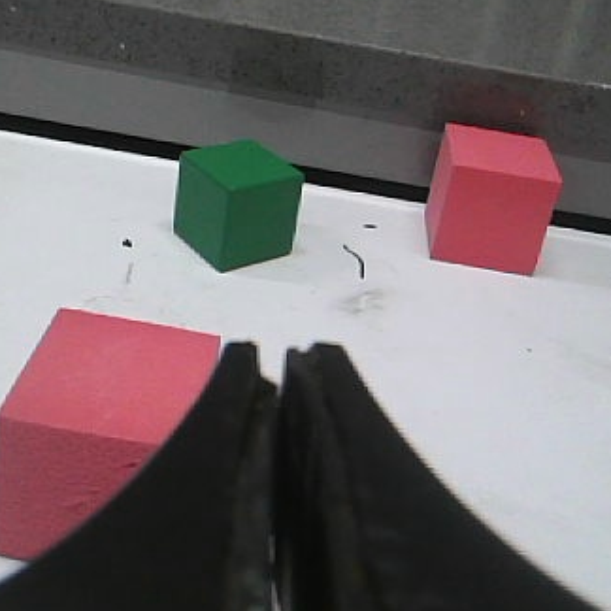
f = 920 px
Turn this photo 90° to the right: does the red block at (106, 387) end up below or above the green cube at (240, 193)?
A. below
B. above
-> B
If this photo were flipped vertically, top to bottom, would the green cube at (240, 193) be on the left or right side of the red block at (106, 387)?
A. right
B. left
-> A
